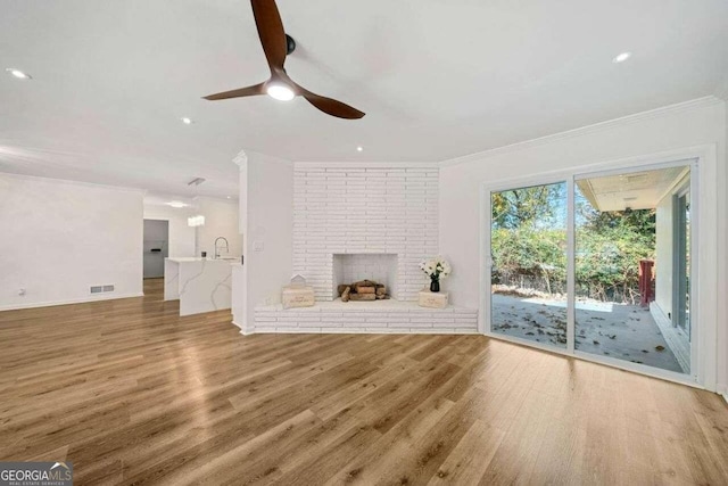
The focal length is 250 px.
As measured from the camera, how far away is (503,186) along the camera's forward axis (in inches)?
126

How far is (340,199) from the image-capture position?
3.81 metres

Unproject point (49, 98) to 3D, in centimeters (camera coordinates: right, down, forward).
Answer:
(-257, -118, 207)

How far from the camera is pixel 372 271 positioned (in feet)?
13.8

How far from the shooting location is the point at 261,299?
11.4 ft

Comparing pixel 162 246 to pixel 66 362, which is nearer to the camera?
pixel 66 362

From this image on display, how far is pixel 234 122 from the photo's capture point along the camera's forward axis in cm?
250

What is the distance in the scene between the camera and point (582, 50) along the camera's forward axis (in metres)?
1.53

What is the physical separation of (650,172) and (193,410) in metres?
4.38

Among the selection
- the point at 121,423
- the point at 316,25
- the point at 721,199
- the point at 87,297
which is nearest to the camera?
the point at 316,25

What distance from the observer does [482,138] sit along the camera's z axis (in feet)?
9.35

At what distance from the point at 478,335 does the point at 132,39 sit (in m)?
4.13

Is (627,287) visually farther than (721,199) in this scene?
Yes

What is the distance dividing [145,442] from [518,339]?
352 cm

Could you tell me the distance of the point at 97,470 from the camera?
4.33ft

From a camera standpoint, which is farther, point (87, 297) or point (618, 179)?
point (87, 297)

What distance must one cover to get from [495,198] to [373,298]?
7.24 feet

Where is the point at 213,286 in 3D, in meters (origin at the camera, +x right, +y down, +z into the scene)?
(-2.71, 0.78, 4.54)

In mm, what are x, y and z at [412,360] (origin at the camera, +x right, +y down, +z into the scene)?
(493, 1194, 2574)

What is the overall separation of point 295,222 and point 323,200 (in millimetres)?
537

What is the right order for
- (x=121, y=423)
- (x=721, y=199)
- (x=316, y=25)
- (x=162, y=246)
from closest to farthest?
(x=316, y=25), (x=121, y=423), (x=721, y=199), (x=162, y=246)

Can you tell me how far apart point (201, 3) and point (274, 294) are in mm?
3082

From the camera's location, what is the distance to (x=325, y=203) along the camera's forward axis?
381cm
